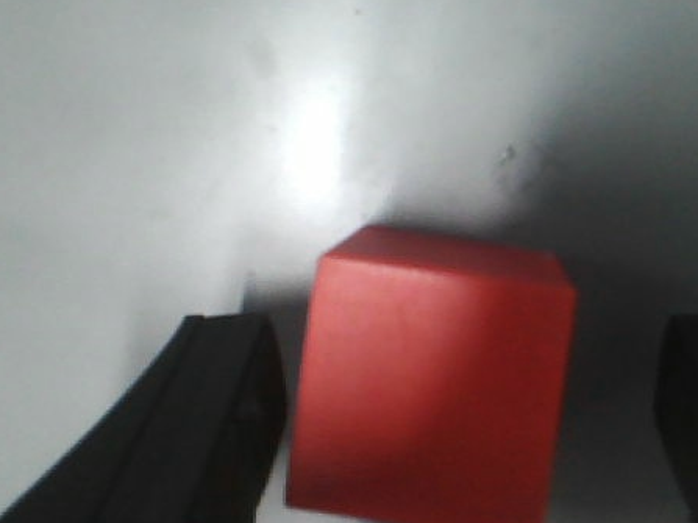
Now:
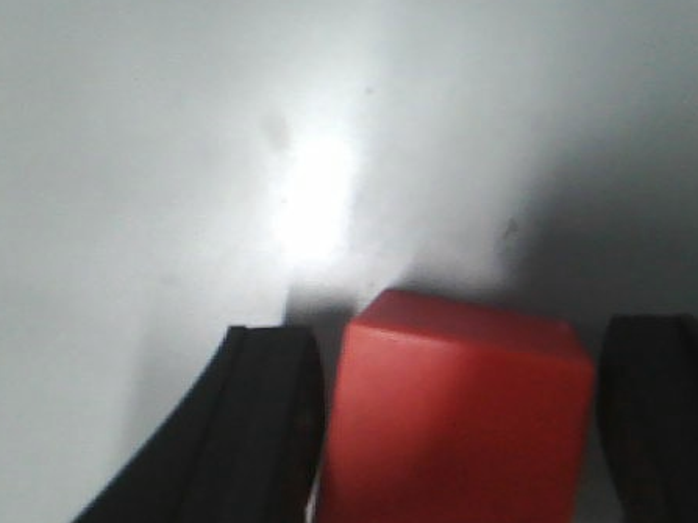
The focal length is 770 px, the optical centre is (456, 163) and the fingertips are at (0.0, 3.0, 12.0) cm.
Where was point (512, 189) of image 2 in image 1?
[511, 115]
